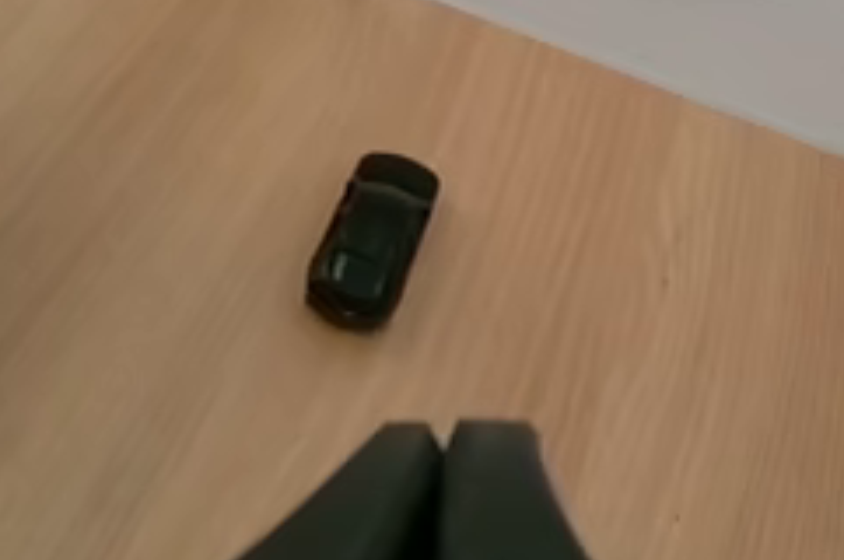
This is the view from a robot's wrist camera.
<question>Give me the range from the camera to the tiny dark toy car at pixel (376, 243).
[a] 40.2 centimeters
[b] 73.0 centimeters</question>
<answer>[a] 40.2 centimeters</answer>
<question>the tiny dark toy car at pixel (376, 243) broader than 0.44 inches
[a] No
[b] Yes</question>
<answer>[b] Yes</answer>
